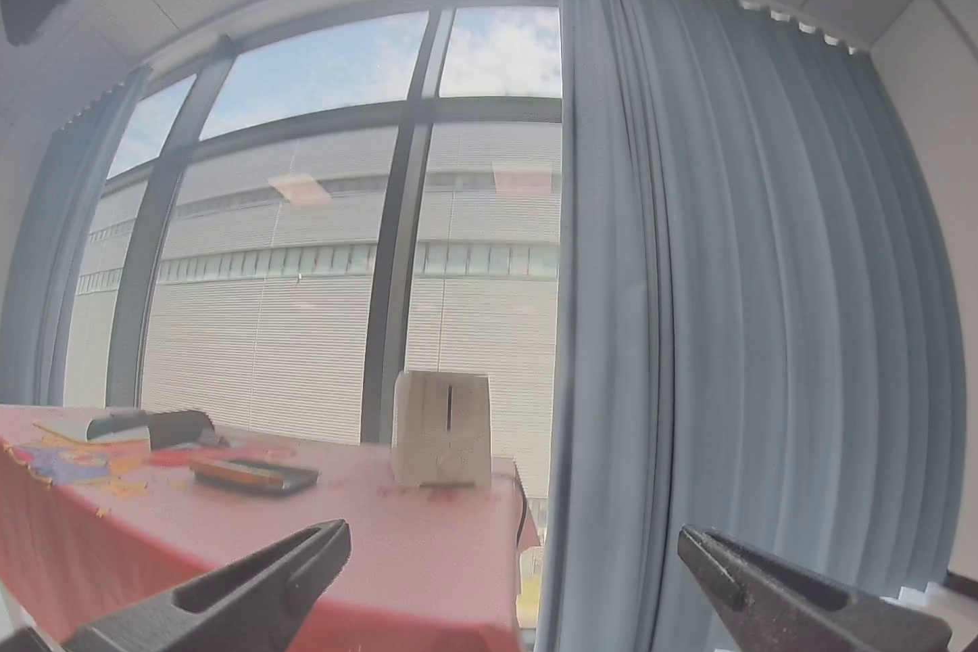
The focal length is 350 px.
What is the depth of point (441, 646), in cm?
16.7
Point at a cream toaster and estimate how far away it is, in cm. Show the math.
Location: (441, 429)
Edges: (394, 429), (491, 430)
Apparent size = sqrt((491 - 394)^2 + (430 - 429)^2) = 97 px
True size ≈ 13.5 cm
Depth = focal length * true size / apparent size = 350 * 13.5 / 97 = 48.7 cm
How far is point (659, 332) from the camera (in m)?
0.915
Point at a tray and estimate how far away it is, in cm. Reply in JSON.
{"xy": [295, 479], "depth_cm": 37.8}
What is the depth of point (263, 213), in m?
1.231
